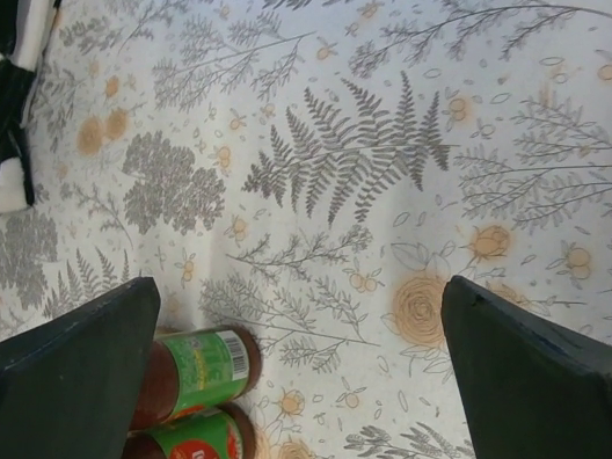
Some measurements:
[request] Is the spot at 590,107 at less than 700 millimeters from the camera? Reply YES or NO.
[reply] YES
[request] I need to know: is the spot at 334,384 nearer the camera than the spot at 565,60 is? Reply YES or NO.
[reply] NO
[request] Please report the distance between the lens and the spot at 298,305. Roughly is fine. Answer in a sentence.
[reply] The spot at 298,305 sits about 351 millimeters away.
[request] Estimate depth: the spot at 204,279. Roughly is fine. Answer in a sentence.
[reply] It's about 398 millimeters away.
[request] depth of the spot at 119,320
Roughly is fine. Tell me briefly.
[reply] Maybe 119 millimeters.
[request] How far does the spot at 261,234 lie from the point of view of this shot? Roughly is fine. Answer in a sentence.
[reply] Its depth is about 370 millimeters.
